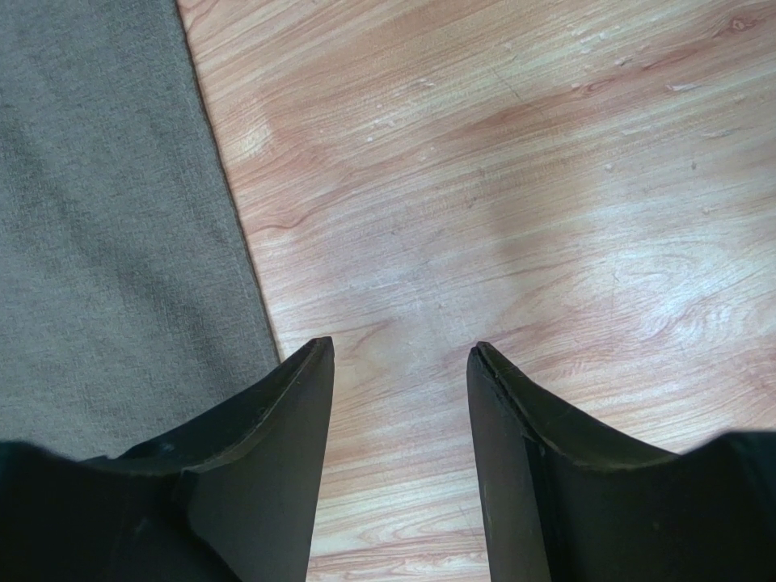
forward gap from the gripper tips along the gripper's pointing direction to the cloth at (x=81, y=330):
10 cm
the cloth lateral side relative to the gripper:
left
